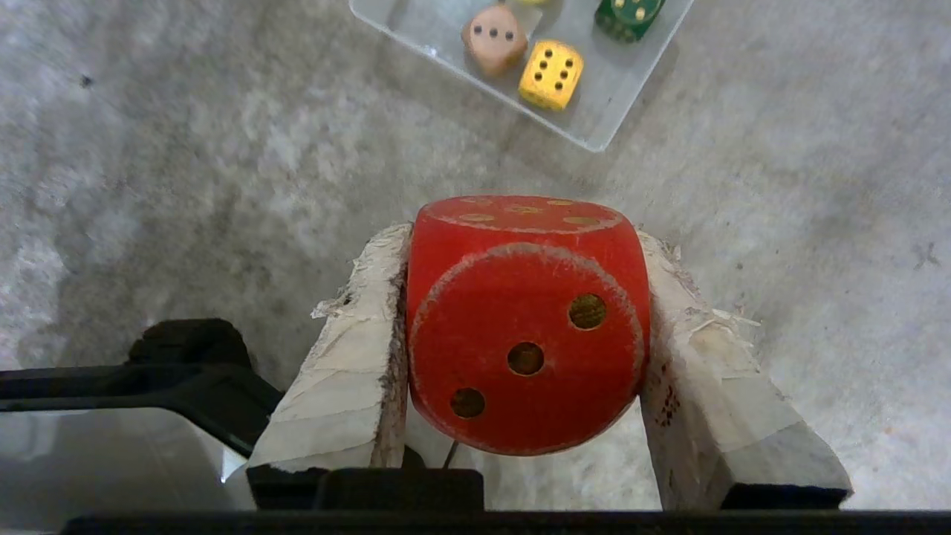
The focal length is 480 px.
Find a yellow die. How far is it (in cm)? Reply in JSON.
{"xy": [556, 64], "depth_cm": 44.6}
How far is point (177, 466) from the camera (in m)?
0.312
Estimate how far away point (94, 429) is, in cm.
30.7
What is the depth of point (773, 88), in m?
0.490
